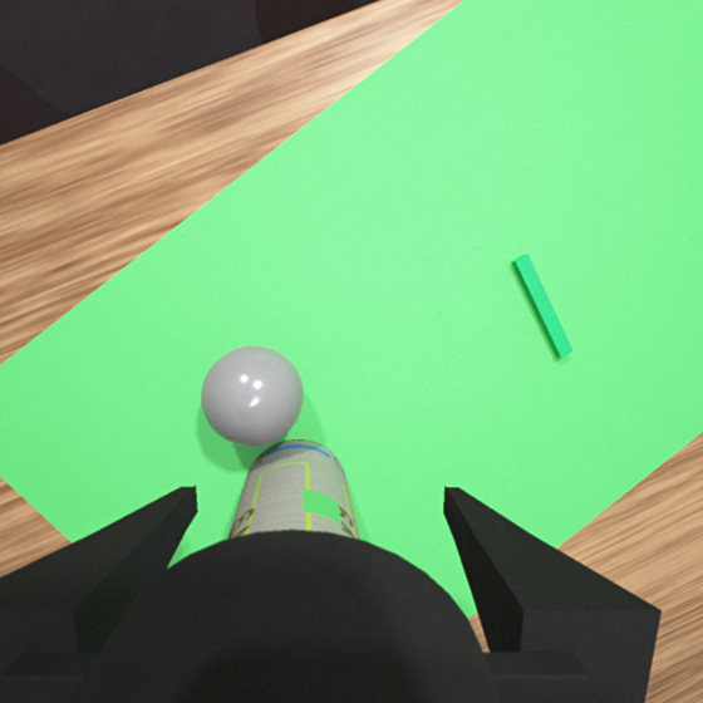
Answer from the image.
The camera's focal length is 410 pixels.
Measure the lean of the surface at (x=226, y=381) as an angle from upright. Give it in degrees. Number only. 52
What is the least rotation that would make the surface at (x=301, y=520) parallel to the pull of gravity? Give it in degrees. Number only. 0
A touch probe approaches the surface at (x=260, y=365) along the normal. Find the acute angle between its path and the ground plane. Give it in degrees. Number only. 41
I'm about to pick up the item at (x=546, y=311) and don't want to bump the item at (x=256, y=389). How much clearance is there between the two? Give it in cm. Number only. 15.4
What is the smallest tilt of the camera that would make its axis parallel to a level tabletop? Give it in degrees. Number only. 79
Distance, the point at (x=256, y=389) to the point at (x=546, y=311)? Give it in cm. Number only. 19.3
